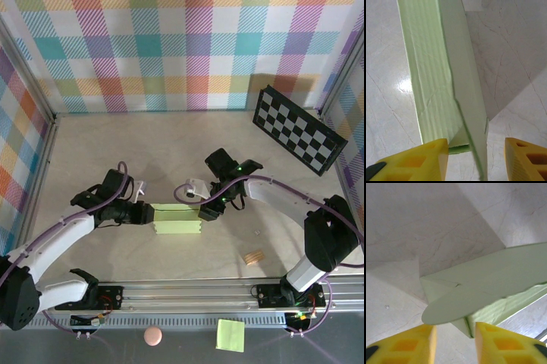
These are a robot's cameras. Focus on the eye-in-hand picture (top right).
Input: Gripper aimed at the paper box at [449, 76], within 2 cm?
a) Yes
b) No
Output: b
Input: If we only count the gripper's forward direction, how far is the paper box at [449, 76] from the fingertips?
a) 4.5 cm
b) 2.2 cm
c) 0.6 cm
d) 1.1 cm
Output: b
